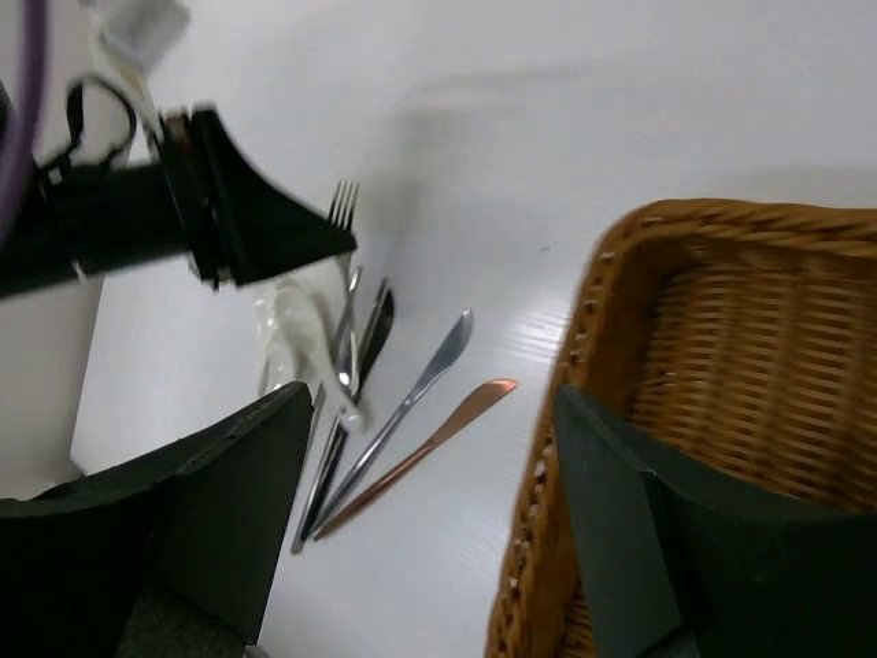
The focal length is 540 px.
**Question:** Would a gripper entering from the right border of the photo reach the wicker tray near <722, 329> sooner than one entering from the left border?
**Answer:** yes

**Question:** Should a stitched panorama frame go on the right or left edge to reveal more space on the dark blade-shaped utensil near <381, 315>'s side of the gripper?
**Answer:** left

